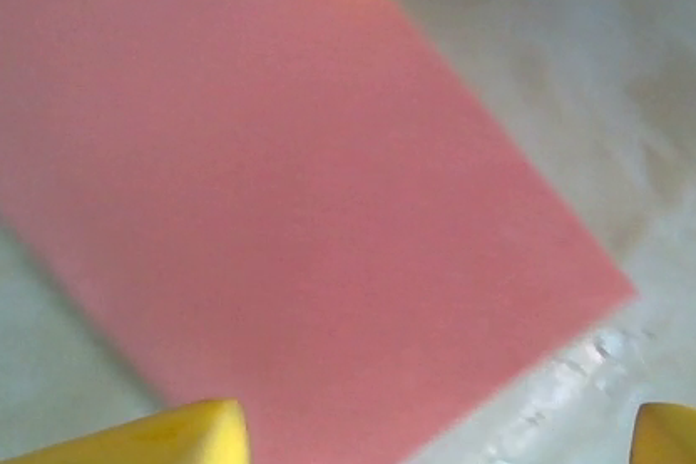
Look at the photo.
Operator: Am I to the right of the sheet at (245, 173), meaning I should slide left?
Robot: Yes.
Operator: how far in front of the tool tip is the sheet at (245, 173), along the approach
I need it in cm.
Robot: 7.9 cm.
